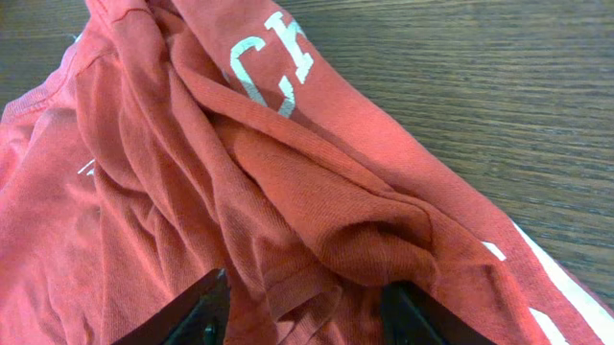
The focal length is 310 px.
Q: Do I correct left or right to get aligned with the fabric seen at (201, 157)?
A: left
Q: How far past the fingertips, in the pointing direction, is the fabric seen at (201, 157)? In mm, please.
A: 38
